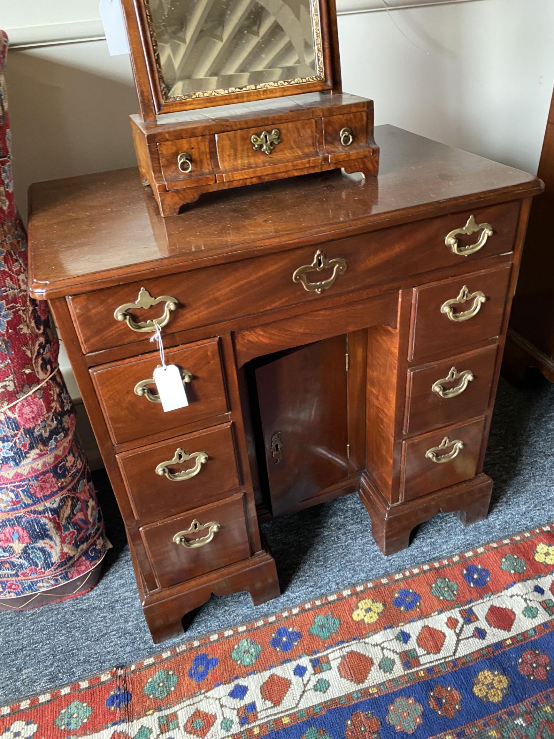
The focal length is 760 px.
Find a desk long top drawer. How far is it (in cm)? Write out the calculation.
Pixel: (289, 276)
Opposite edges: (75, 324), (515, 224)
Apparent size = sqrt((515 - 75)**2 + (324 - 224)**2) = 451 px
Physical size ~ 61.2 cm
Distance from the camera = focal length * physical size / apparent size = 760 * 61.2 / 451 = 103.1 cm
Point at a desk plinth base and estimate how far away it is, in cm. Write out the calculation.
Pixel: (201, 591)
Opposite edges: (145, 618), (275, 567)
Apparent size = sqrt((275 - 145)**2 + (618 - 567)**2) = 140 px
Physical size ~ 23.4 cm
Distance from the camera = focal length * physical size / apparent size = 760 * 23.4 / 140 = 127.0 cm
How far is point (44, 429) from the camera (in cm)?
124.4
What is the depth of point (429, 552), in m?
1.415
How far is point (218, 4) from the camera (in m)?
1.082
